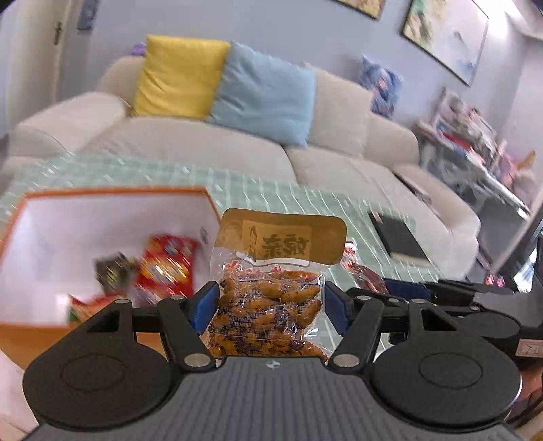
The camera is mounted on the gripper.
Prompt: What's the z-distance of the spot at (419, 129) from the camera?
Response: Approx. 58 inches

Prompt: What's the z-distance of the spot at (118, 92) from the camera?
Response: Approx. 36 inches

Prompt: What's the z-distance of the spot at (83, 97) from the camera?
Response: Approx. 29 inches

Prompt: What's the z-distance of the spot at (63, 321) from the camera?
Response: Approx. 9 inches

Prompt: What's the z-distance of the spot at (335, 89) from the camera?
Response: Approx. 43 inches

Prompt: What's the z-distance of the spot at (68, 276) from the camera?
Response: Approx. 11 inches

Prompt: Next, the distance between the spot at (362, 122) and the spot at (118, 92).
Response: Approx. 49 inches

